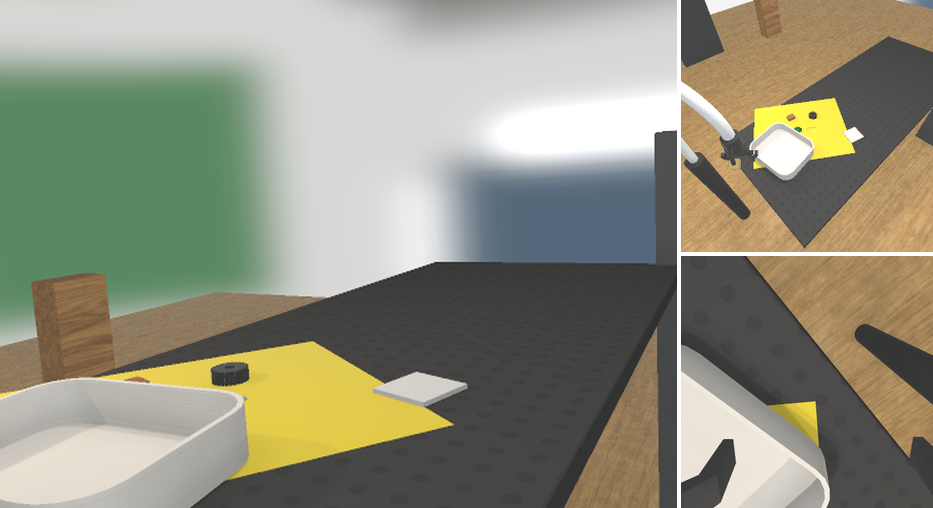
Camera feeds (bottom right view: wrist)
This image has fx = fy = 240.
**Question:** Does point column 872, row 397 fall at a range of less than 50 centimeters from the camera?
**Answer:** no

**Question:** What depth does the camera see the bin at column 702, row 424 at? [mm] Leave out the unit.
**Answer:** 283

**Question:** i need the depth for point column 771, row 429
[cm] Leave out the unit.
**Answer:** 24.7

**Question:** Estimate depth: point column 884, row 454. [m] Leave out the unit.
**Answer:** 0.312

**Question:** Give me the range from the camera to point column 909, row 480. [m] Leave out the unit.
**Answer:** 0.330

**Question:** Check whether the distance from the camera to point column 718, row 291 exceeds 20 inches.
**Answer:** no

